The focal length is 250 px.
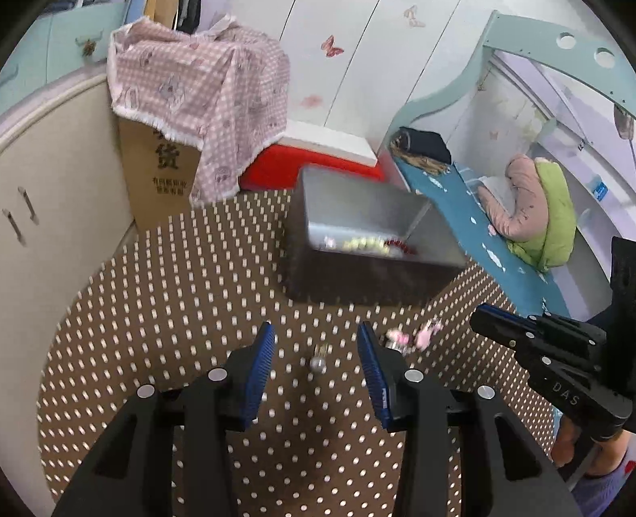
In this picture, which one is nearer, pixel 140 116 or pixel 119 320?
pixel 119 320

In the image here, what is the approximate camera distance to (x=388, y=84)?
1138 millimetres

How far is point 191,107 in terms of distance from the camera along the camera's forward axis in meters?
0.533

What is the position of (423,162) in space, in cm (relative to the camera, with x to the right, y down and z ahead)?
(57.9, -53.4, 122.1)

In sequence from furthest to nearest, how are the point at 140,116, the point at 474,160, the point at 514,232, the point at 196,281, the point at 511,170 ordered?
the point at 474,160 → the point at 511,170 → the point at 514,232 → the point at 140,116 → the point at 196,281

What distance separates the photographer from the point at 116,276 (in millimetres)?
158

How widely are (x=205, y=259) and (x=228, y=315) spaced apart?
57 mm

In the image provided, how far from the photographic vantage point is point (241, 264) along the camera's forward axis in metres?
0.206

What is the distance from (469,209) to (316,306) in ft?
4.247

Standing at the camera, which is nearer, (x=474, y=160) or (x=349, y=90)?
(x=349, y=90)

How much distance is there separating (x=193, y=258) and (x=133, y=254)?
60 mm

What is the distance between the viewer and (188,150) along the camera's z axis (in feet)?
2.303

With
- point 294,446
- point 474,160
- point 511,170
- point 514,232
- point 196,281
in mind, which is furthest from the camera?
point 474,160

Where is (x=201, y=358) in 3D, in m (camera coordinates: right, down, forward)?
(-0.080, 0.068, 0.146)

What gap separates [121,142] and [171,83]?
33.6 cm

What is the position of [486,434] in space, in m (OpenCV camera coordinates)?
(0.046, 0.048, 0.043)

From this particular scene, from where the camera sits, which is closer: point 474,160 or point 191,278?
point 191,278

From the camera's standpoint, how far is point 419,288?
20.1cm

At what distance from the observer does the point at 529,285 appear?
3.045ft

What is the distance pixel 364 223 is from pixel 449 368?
174 mm

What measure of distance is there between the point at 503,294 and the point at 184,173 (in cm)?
95.6

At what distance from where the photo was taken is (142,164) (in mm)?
710

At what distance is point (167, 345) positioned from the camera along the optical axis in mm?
144
